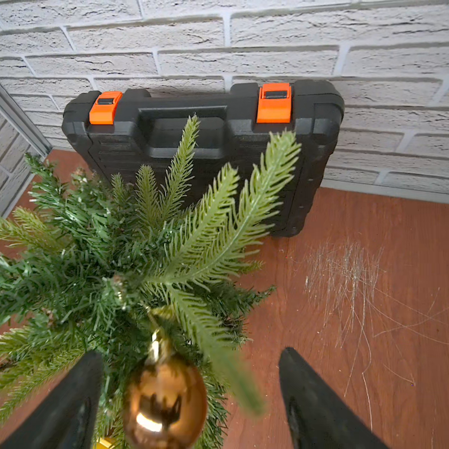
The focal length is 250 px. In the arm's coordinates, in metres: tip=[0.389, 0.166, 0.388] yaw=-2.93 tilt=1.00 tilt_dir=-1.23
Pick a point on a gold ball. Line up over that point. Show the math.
Gold ball: at (164, 396)
Going straight down, the gripper lands at: (208, 368)
Error right in the image ≈ -0.019 m
Error up in the image ≈ -0.011 m
Image right, in the arm's axes = (cos(yaw), sin(yaw)) = (cos(-2.93), sin(-2.93)) = (-0.978, -0.210)
Image up, in the arm's axes = (-sin(yaw), cos(yaw)) = (0.210, -0.978)
Move = error right · image right + error up · image up = -0.019 · (-0.978, -0.210) + (-0.011) · (0.210, -0.978) = (0.016, 0.015) m
New position = tip + move = (0.389, 0.166) + (0.016, 0.015) = (0.405, 0.181) m
Length of the move = √(0.016² + 0.015²) = 0.022 m
Already lined up (within 0.02 m)? 0.022 ≥ 0.02, so no
